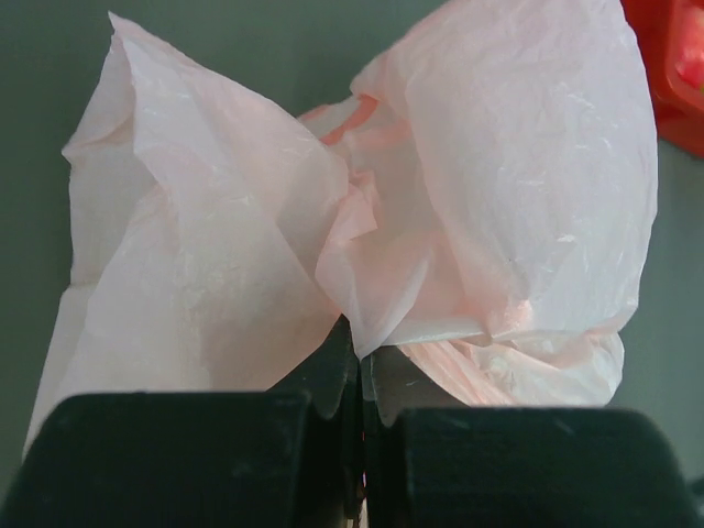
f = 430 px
Question: Find the distance between the point at x=638, y=310 and the camera.
Options: 266 millimetres | 448 millimetres
Answer: 448 millimetres

Question: Say the depth of the point at x=661, y=238.
Options: 464 millimetres | 227 millimetres
Answer: 464 millimetres

Question: How far away from the viewer does the point at x=677, y=352 sit?
Options: 778 millimetres | 486 millimetres
Answer: 486 millimetres

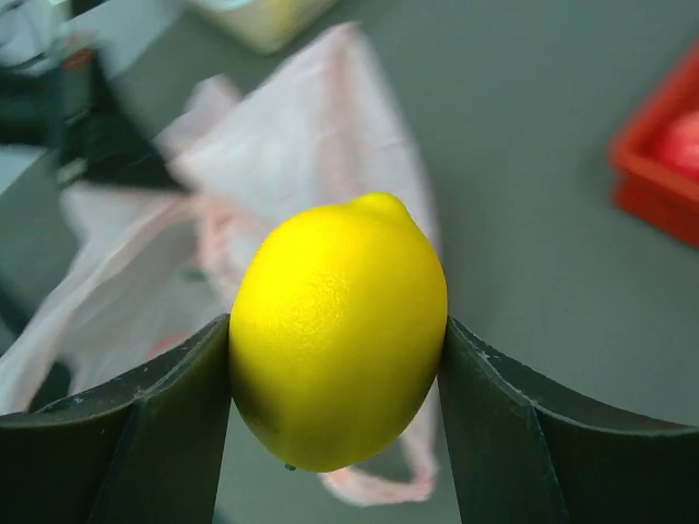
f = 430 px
Question: Find the distance between the point at x=142, y=90 and the camera.
Options: 1091 millimetres | 616 millimetres | 3426 millimetres | 1933 millimetres
Answer: 616 millimetres

Question: Say the depth of the point at x=433, y=273.
Options: 225 millimetres | 124 millimetres
Answer: 124 millimetres

Question: How far away from the viewer does the point at x=2, y=216 sit?
Options: 195 millimetres | 280 millimetres | 402 millimetres | 577 millimetres
Answer: 577 millimetres

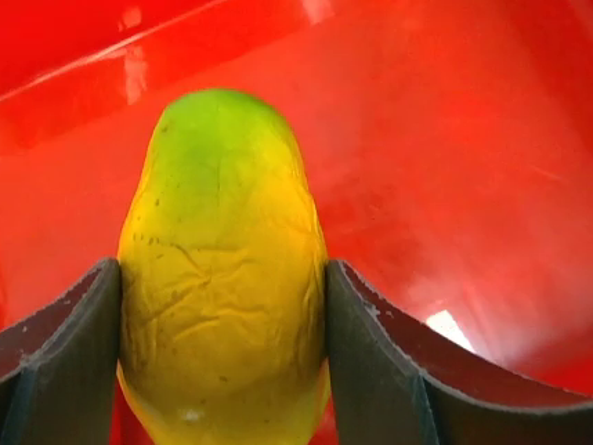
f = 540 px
Question: Find the distance between the point at x=285, y=314 and the camera.
Options: 219 millimetres | 70 millimetres | 389 millimetres | 124 millimetres
Answer: 124 millimetres

Question: Say the depth of the point at x=460, y=234.
Options: 279 millimetres | 146 millimetres
Answer: 279 millimetres

Question: How far away from the viewer does the point at x=165, y=261 sit?
Options: 121 millimetres | 65 millimetres
Answer: 121 millimetres

